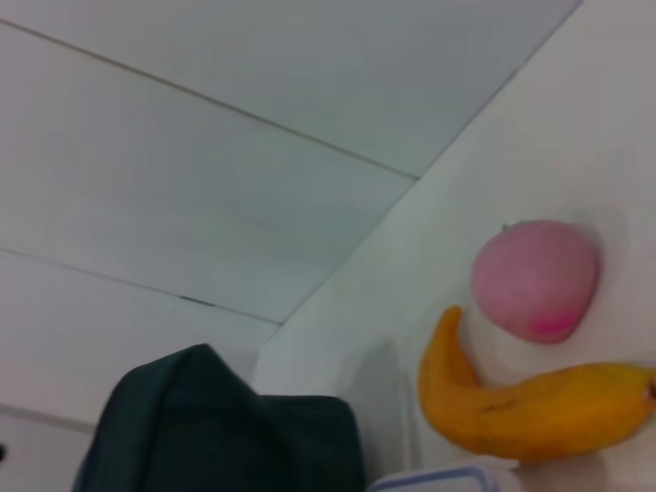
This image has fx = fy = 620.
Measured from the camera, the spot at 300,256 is 711 mm away.
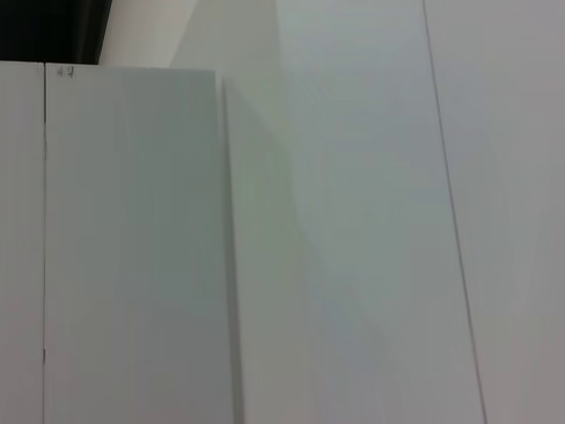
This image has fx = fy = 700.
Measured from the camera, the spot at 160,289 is 1335 mm away.
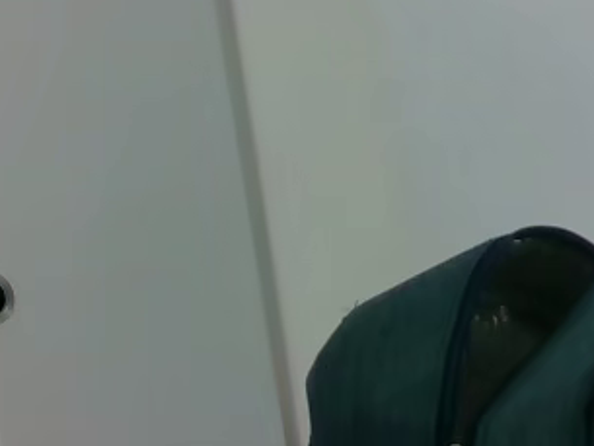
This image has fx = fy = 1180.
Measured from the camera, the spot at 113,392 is 1409 mm away.
